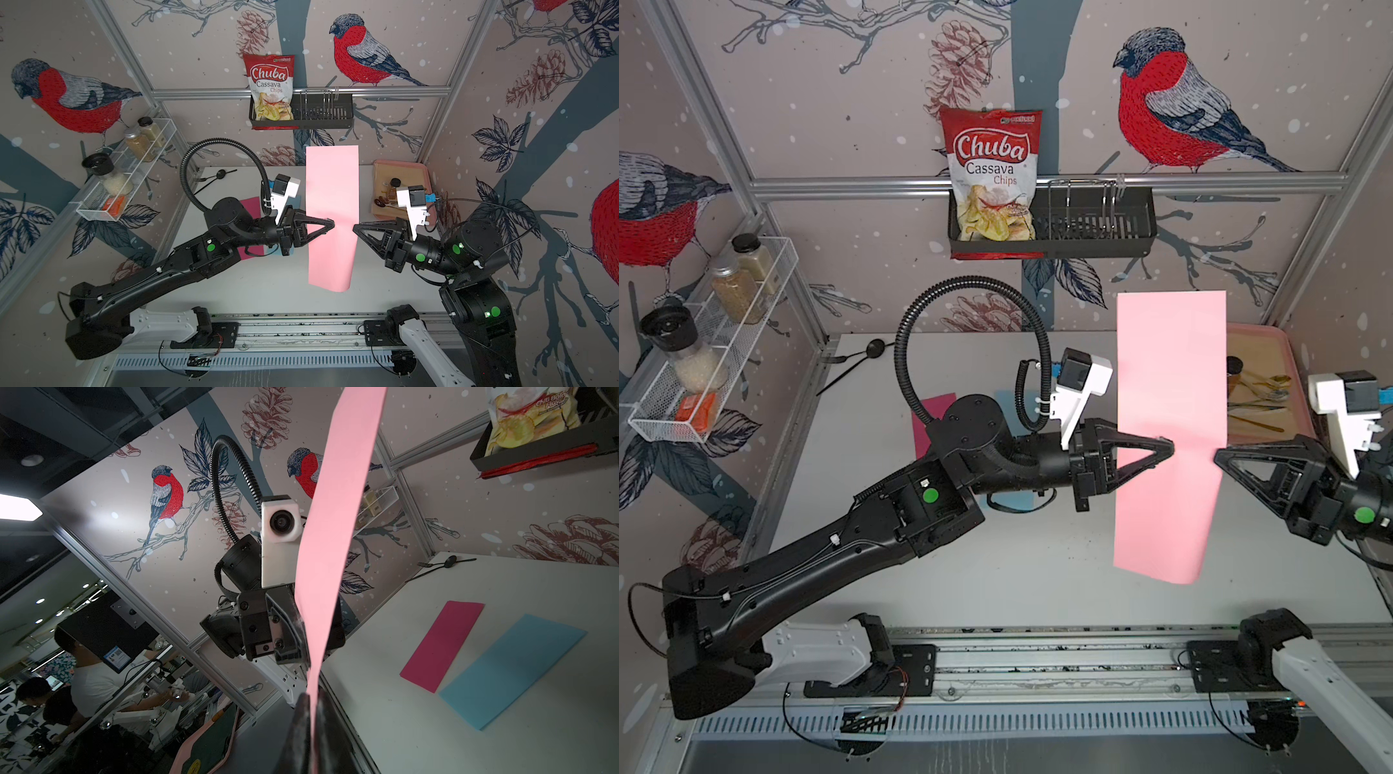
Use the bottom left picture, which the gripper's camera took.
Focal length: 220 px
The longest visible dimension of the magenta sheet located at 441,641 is 29 cm.
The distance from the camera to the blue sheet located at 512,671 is 47 cm.
